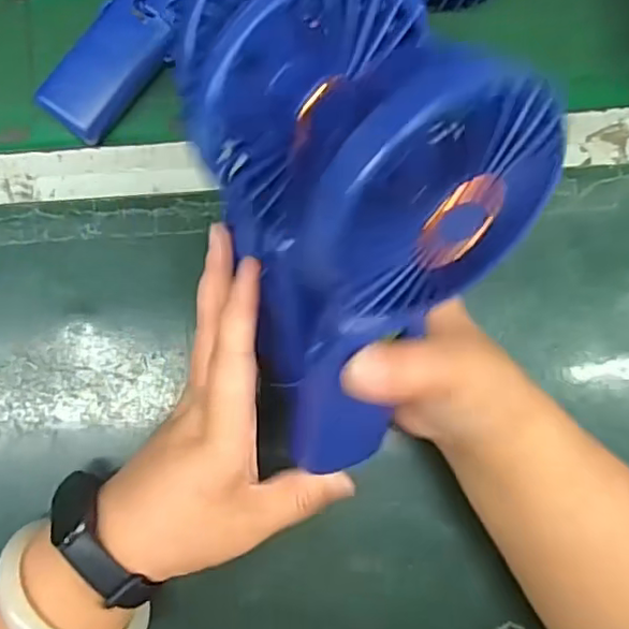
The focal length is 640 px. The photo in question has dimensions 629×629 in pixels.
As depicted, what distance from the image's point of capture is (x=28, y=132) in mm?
356

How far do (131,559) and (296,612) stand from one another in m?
0.118

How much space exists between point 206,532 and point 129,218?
174 mm

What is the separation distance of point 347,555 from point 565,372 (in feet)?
0.518

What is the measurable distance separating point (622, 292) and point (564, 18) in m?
0.177

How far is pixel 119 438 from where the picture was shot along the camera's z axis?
13.47 inches

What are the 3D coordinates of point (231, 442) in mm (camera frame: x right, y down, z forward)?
(-37, 54, 275)

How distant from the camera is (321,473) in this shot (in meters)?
0.300

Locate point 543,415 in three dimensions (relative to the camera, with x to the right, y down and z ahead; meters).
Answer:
(0.098, 0.044, 0.311)

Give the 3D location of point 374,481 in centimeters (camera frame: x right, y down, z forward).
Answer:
(2.9, 8.9, 36.7)

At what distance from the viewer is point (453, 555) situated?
0.372 m

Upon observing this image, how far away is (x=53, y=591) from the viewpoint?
0.278m

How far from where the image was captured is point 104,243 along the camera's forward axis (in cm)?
34.7

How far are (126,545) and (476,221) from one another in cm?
19.4

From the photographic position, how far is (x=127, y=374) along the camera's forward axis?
1.135ft

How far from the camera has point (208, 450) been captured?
27.2cm

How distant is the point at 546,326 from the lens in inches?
15.36

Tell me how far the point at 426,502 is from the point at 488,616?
6.5cm
